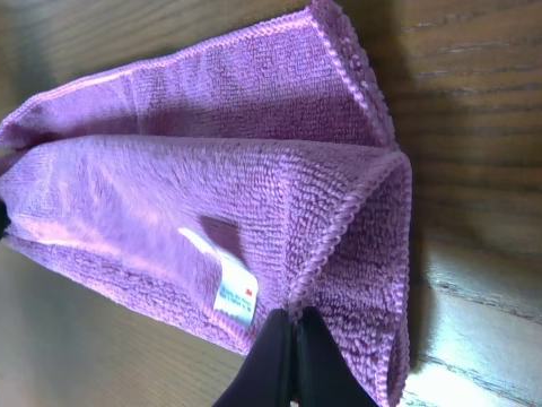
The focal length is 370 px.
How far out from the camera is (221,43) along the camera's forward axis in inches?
5.90

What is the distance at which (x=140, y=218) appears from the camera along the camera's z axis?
0.576ft

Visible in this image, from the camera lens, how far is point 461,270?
0.346 ft

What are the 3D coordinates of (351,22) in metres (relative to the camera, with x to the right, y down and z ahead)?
(0.027, -0.060, 0.119)

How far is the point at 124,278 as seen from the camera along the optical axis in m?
0.20

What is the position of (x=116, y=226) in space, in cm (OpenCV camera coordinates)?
(-7.8, 1.2, 18.9)

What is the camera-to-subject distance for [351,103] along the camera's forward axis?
0.12 meters

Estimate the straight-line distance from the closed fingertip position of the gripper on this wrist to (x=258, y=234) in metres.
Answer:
0.04

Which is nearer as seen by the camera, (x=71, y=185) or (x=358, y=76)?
(x=358, y=76)

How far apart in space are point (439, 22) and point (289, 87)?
5.3cm

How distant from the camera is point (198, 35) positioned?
0.548ft

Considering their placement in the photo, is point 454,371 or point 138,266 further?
point 138,266

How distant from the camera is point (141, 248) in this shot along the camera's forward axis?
181 mm

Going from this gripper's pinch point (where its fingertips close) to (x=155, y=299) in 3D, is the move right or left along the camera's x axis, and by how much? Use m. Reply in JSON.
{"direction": "left", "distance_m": 0.060}

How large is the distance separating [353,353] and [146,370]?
0.565ft

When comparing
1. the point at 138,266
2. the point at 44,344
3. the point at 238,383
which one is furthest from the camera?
the point at 44,344

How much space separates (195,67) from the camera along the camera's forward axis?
0.16 m

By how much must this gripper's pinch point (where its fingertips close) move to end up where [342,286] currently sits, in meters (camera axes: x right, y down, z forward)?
(0.018, -0.008, 0.020)

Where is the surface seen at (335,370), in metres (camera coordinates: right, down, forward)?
(0.012, 0.030, 0.065)

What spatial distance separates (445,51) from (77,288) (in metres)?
0.30

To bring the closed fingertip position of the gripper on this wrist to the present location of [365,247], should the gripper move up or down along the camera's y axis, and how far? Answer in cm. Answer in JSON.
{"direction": "up", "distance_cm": 2.1}

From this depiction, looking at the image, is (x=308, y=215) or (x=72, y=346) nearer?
(x=308, y=215)

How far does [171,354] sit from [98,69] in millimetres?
177

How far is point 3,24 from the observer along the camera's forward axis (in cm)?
32.4

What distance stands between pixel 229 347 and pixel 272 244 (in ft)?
0.21

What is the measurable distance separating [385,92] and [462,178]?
0.117 ft

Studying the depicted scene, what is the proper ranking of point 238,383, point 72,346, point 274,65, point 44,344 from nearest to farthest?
point 238,383, point 274,65, point 72,346, point 44,344
